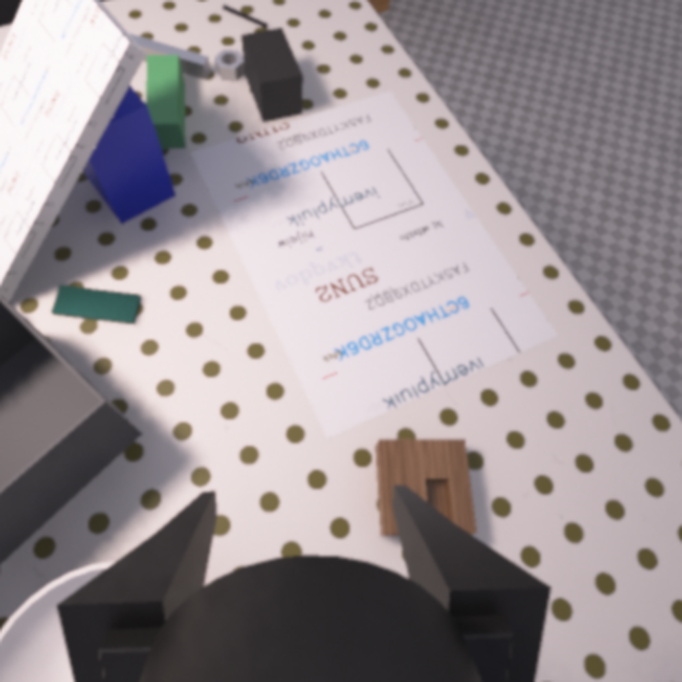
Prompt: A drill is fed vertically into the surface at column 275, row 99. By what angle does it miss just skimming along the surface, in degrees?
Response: around 0°

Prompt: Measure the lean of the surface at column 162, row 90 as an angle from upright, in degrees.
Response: around 90°

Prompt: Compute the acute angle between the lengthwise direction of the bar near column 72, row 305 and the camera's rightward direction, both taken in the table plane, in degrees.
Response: around 5°

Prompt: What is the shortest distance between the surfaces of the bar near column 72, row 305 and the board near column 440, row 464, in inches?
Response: around 8.3 inches

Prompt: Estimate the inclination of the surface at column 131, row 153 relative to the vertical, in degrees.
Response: around 0°

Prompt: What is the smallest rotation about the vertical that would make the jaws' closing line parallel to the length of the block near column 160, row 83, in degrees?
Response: around 86°

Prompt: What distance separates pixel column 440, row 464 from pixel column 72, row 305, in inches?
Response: around 12.1 inches

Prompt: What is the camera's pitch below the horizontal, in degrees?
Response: around 64°

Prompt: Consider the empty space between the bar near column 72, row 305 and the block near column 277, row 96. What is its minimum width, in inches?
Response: around 8.4 inches

